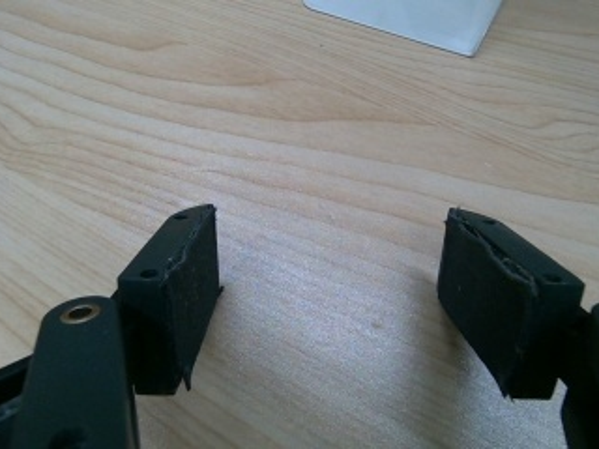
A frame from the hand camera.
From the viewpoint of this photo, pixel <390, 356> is 10 cm away.
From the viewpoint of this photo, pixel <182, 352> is 7 cm away.
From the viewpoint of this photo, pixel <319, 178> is 13 cm away.
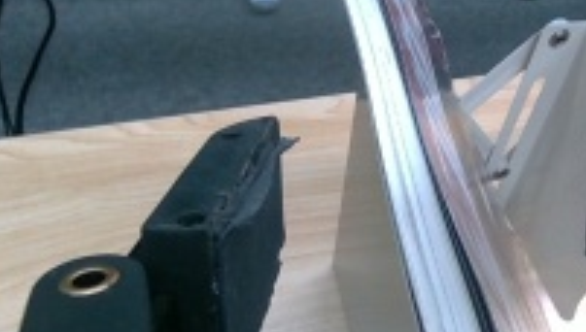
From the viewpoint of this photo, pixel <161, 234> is 7 cm away.
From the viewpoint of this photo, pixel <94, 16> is 151 cm away.
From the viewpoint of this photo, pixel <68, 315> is 7 cm away.
